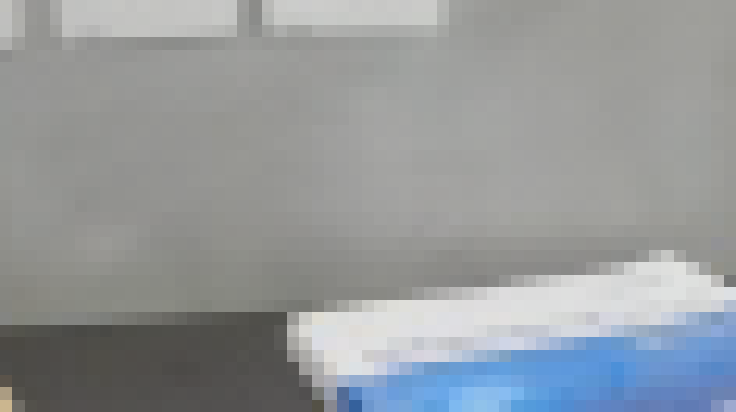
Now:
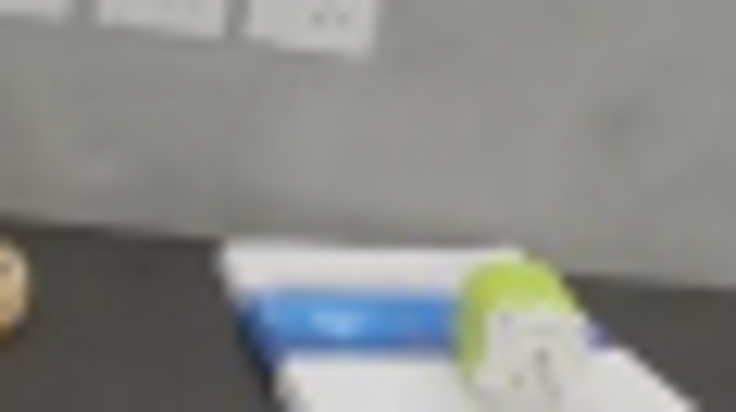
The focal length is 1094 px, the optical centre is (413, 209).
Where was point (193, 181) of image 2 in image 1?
[228, 236]
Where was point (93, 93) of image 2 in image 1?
[74, 142]
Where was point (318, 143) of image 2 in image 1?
[390, 160]
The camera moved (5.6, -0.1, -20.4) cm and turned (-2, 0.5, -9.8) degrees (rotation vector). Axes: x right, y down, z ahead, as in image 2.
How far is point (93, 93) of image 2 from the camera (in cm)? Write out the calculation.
In image 1: (74, 142)
Lens distortion: too large to triangulate
Depth by eye ≈ 71.7 cm
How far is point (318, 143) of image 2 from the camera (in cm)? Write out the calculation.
In image 1: (390, 160)
Lens distortion: small
Corrected for the turn = (390, 160) rotated by (2, -0.5, 9.8) degrees = (392, 118)
Parallax in x = 392 − 318 = 74 px
Pixels from centre = 392 − 413 = -21 px
Depth = (focal length × move right − pixels from centre × move ahead) ÷ parallax = (1094 × 5.6 − (-21) × (-20.4)) ÷ 74 = (6126.4 − 428.4) ÷ 74 = 5698 ÷ 74 = 77.0 cm
